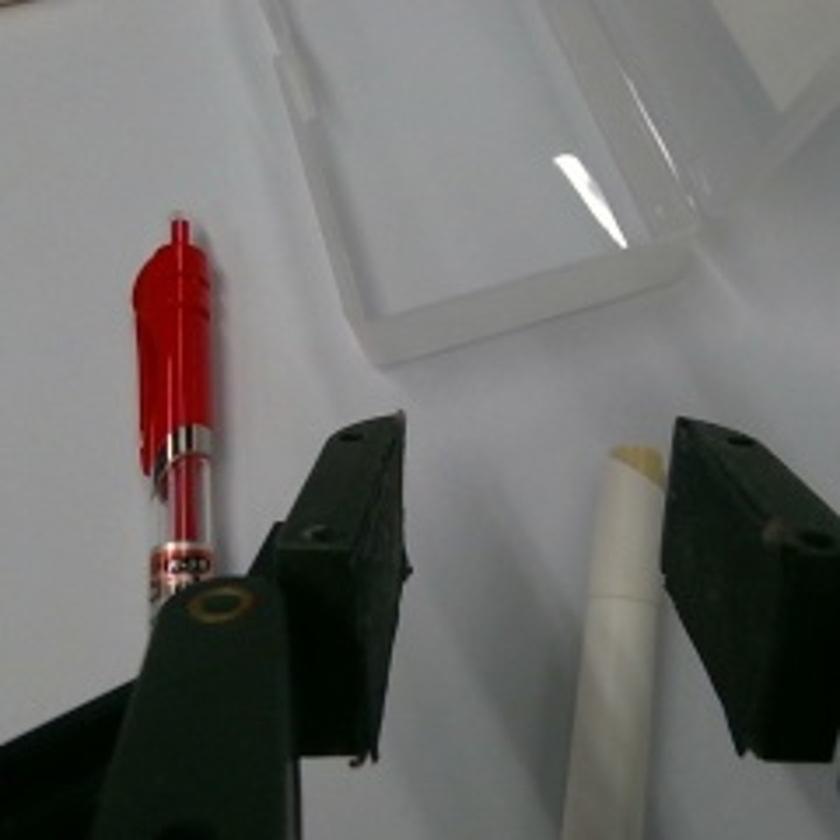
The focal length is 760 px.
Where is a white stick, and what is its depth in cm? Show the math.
Position in the image: (614, 684)
Edge pixels: (584, 639), (661, 647)
Size in pixels = √((661 - 584)² + (647 - 639)²) = 77 px
Actual size ≈ 1.3 cm
Distance from the camera = focal length × actual size / size in pixels = 760 × 1.3 / 77 = 12.8 cm
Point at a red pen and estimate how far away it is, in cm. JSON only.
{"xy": [176, 397], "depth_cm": 15.2}
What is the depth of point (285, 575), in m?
0.071
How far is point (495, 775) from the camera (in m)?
0.132
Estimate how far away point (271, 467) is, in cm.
15.5
